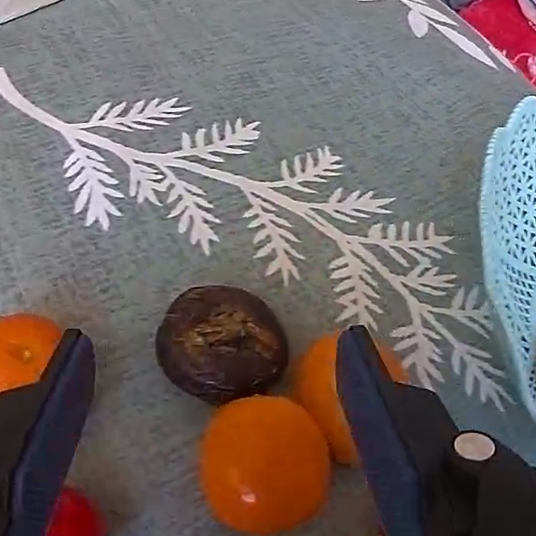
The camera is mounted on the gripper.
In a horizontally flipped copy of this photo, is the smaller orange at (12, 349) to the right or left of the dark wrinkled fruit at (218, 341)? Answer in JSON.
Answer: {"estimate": "right"}
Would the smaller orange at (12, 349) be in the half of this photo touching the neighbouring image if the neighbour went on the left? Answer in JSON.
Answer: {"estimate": "yes"}
